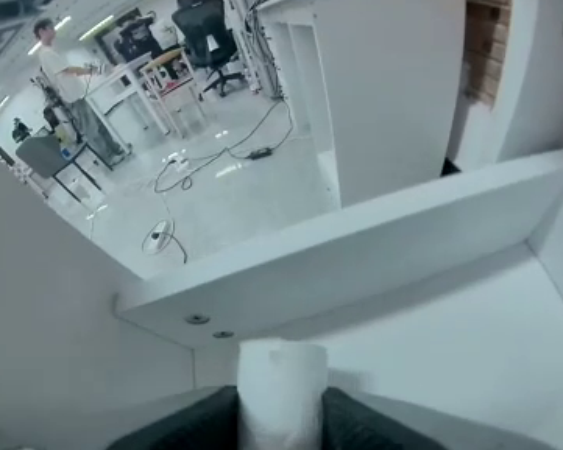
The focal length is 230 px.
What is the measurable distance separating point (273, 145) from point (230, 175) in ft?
1.173

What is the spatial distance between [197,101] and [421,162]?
287.2 centimetres

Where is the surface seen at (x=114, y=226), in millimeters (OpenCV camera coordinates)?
(-1242, -27, 1562)

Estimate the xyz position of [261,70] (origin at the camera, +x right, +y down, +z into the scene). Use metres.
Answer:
(-0.184, -1.435, 2.052)

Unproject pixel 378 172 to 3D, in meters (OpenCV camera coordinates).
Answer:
(0.374, -0.214, 0.890)

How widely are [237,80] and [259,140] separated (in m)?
2.014

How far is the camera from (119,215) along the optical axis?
164.4cm

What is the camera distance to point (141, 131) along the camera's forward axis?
9.770 feet

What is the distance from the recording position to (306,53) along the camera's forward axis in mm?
822

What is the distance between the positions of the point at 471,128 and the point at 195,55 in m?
3.244

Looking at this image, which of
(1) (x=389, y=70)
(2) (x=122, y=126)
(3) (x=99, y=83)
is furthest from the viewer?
(2) (x=122, y=126)

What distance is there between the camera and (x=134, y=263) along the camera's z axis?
1218 mm

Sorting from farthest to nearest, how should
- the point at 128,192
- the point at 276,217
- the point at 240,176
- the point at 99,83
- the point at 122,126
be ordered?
the point at 122,126, the point at 99,83, the point at 128,192, the point at 240,176, the point at 276,217

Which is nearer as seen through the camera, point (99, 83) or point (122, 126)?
point (99, 83)

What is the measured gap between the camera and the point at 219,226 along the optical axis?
47.26 inches

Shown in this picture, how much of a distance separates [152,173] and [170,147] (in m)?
0.406

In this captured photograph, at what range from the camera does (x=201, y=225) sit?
1251mm

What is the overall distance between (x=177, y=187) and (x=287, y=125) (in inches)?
35.93

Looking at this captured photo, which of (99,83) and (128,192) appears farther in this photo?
(99,83)

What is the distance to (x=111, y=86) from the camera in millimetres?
2239

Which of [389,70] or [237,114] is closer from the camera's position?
[389,70]

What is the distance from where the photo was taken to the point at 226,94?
2.740m

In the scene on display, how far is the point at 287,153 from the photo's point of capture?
1.467 metres
